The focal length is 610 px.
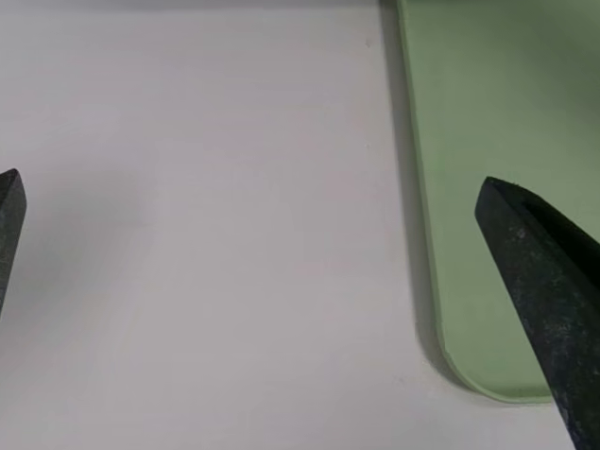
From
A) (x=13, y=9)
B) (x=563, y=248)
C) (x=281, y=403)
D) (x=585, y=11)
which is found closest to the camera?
(x=563, y=248)

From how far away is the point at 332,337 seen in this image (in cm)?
31.5

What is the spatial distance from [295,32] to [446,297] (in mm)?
169

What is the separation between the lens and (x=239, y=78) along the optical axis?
0.340 meters

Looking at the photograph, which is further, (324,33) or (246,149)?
(324,33)

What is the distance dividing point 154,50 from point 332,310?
0.173 metres

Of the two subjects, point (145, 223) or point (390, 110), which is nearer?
point (145, 223)

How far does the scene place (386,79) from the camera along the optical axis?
1.172ft

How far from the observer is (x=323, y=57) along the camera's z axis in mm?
354

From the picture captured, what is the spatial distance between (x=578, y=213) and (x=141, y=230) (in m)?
0.235

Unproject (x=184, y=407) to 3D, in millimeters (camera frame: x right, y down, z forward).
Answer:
(-56, 88, 292)

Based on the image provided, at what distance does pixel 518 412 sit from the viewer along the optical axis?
323 mm

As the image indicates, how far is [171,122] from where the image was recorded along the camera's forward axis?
1.071ft

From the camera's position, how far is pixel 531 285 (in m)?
0.112

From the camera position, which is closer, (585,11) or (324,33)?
(324,33)

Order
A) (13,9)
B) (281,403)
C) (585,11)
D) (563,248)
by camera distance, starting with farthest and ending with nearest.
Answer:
1. (585,11)
2. (13,9)
3. (281,403)
4. (563,248)

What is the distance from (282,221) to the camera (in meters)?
0.324

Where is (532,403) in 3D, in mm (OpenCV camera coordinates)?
(112, 87, 321)

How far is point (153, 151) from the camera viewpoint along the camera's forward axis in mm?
320

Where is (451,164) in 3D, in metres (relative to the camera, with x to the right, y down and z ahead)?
(0.080, -0.034, 0.349)

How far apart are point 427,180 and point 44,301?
21.1 cm

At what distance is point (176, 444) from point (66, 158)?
0.513ft

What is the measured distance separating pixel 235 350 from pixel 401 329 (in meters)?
0.085
